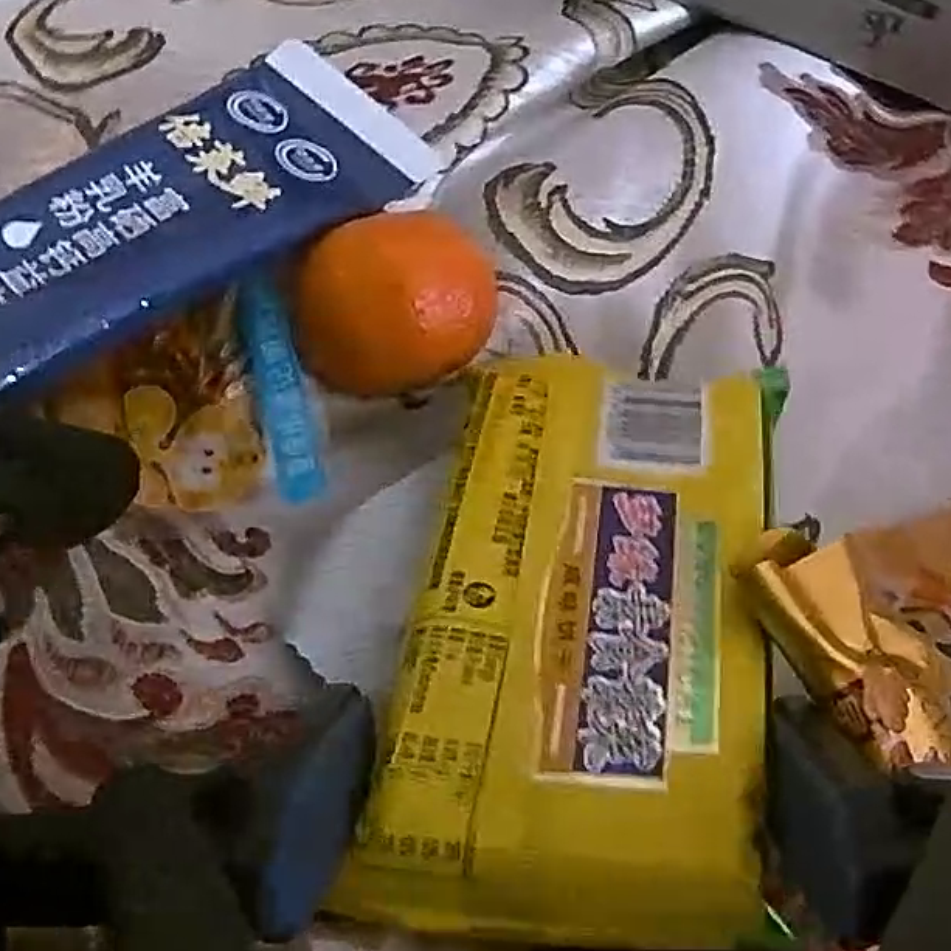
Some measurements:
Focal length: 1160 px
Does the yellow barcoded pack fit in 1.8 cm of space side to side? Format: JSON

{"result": false}

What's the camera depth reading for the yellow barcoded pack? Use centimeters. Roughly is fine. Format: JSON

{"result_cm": 13}

